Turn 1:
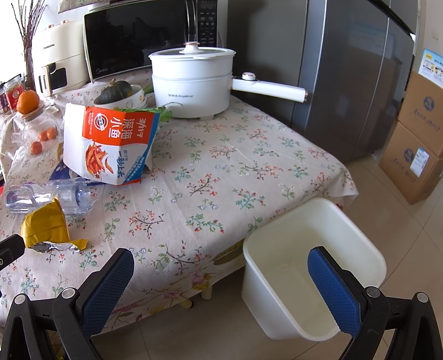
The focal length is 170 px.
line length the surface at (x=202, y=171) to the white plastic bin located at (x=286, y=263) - 28 cm
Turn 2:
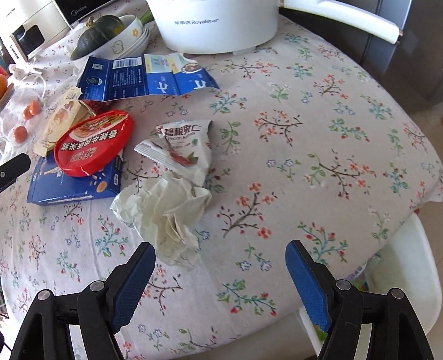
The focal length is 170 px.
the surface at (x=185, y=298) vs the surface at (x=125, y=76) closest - the surface at (x=185, y=298)
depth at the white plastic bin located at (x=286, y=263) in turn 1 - 42 cm
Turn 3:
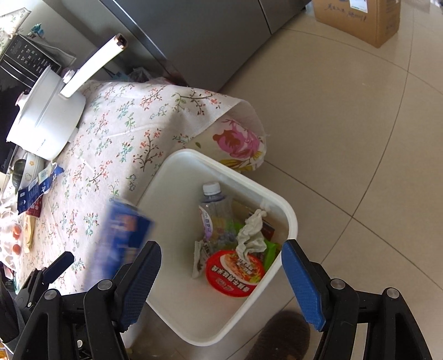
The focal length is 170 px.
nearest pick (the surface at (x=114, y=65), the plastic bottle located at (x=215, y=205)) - the plastic bottle located at (x=215, y=205)
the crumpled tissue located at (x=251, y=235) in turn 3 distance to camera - 34 cm
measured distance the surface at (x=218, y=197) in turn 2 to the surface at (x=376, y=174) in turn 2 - 18 cm
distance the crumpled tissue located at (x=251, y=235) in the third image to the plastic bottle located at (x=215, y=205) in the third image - 8 cm
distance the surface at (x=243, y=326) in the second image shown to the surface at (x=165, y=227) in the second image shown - 11 cm
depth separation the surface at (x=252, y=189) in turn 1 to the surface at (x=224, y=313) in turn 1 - 11 cm
